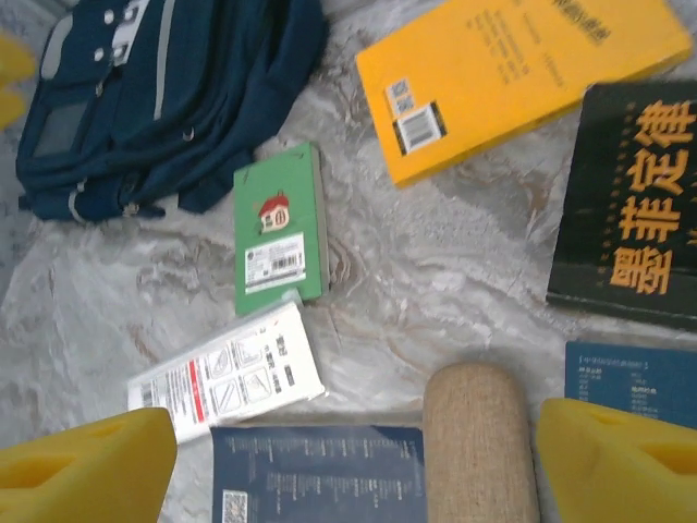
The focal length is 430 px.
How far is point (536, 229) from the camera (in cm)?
28.9
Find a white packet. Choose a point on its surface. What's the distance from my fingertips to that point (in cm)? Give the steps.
Where the fingertips would meet: at (355, 422), depth: about 9.4 cm
White packet: at (255, 367), depth: about 35.3 cm
Forward = object depth - fingertip depth = 35.3 - 9.4 = 25.9 cm
Right of the fingertips: about -8.0 cm
Down from the fingertips: about 5.3 cm
Total distance = sqrt(forward^2 + right^2 + down^2) = sqrt(25.9^2 + (-8.0)^2 + 5.3^2) = 27.6 cm
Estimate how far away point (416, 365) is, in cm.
30.2
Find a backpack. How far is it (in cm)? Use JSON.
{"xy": [160, 93], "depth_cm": 41.9}
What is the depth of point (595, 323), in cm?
25.8
